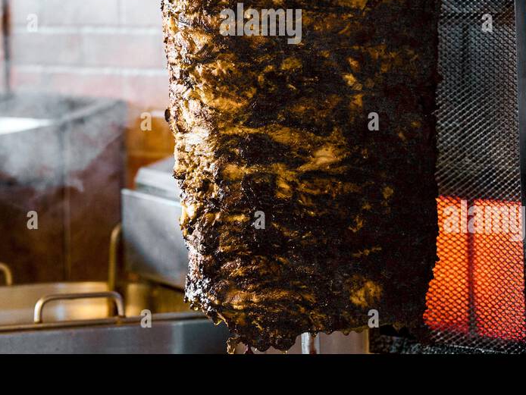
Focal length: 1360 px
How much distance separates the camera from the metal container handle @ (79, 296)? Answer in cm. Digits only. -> 169.1
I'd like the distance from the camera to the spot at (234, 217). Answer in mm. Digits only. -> 1322
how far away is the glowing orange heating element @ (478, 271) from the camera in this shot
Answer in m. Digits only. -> 1.486
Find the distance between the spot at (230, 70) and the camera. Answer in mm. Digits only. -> 1313
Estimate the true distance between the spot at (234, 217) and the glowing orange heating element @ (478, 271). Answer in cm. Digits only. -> 32.0
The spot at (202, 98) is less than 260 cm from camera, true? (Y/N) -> Y
